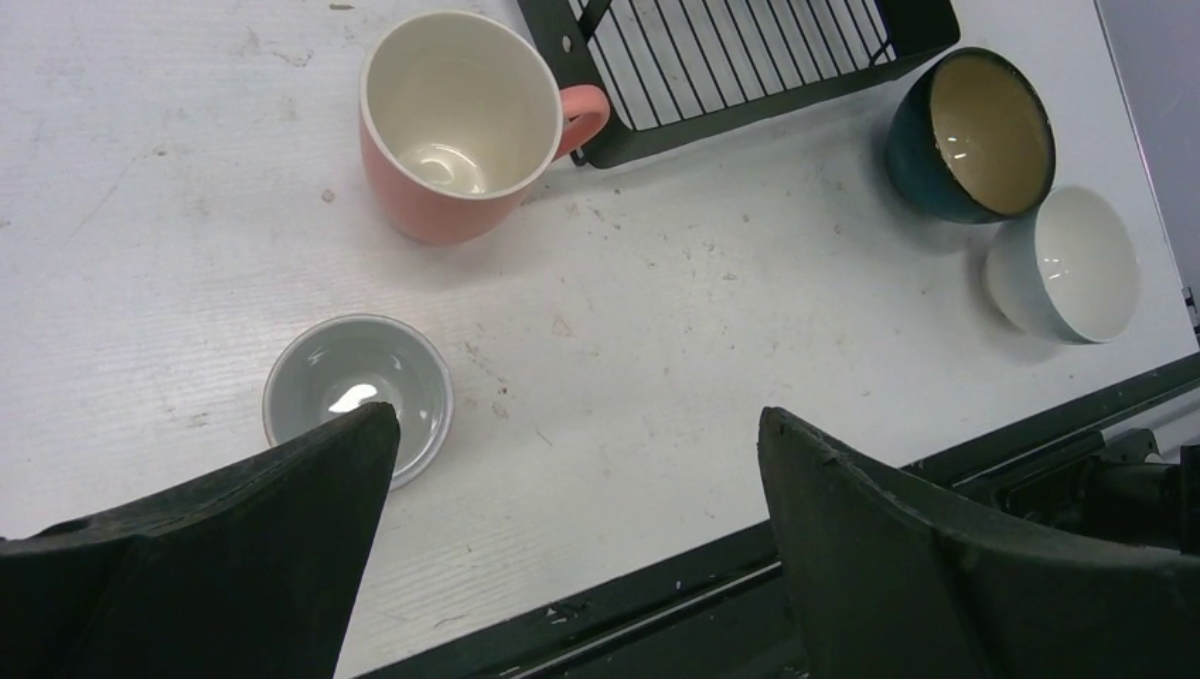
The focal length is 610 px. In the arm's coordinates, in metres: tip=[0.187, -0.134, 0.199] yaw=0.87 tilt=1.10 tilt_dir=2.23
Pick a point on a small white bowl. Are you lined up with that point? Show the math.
Small white bowl: at (1043, 300)
Spot straight below the gripper: (453, 435)
Offset right in the image ≈ 0.390 m
Offset up in the image ≈ 0.097 m
Image right, in the arm's axes = (cos(yaw), sin(yaw)) = (cos(0.87), sin(0.87)) = (0.645, 0.764)
Image up, in the arm's axes = (-sin(yaw), cos(yaw)) = (-0.764, 0.645)
Move = offset right × image right + offset up × image up = 0.390 × (0.645, 0.764) + 0.097 × (-0.764, 0.645) = (0.177, 0.361) m
New position = tip + move = (0.187, -0.134) + (0.177, 0.361) = (0.364, 0.227) m
Distance to move = √(0.177² + 0.361²) = 0.402 m
Lined up (within 0.02 m)? 0.402 ≥ 0.02, so no
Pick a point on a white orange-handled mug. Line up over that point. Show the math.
White orange-handled mug: at (469, 119)
Spot straight below the gripper: (453, 435)
Offset right in the image ≈ -0.006 m (measured parallel to the ground, though from here the point appears right of the landing spot)
Offset up in the image ≈ 0.159 m
Image right, in the arm's axes = (cos(yaw), sin(yaw)) = (cos(0.87), sin(0.87)) = (0.645, 0.764)
Image up, in the arm's axes = (-sin(yaw), cos(yaw)) = (-0.764, 0.645)
Move = offset right × image right + offset up × image up = -0.006 × (0.645, 0.764) + 0.159 × (-0.764, 0.645) = (-0.125, 0.098) m
New position = tip + move = (0.187, -0.134) + (-0.125, 0.098) = (0.062, -0.036) m
Distance to move = √((-0.125)² + 0.098²) = 0.159 m
Already lined up (within 0.02 m)? 0.159 ≥ 0.02, so no
